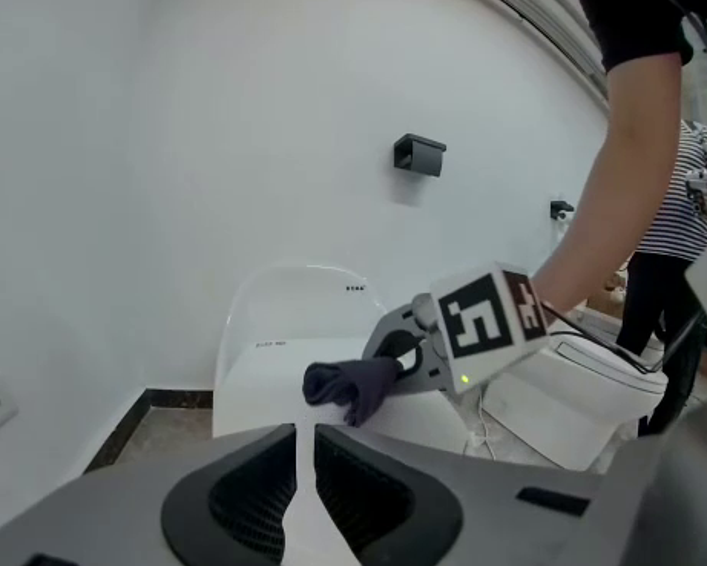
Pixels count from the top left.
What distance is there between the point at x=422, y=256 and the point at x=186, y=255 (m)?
roughly 0.904 metres
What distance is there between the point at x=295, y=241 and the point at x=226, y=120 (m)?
roughly 0.494 metres
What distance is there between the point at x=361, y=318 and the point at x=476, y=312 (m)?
roughly 0.437 metres
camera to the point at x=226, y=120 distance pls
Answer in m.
0.641 metres, roughly.
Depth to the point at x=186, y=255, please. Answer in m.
I'd estimate 0.667 metres.
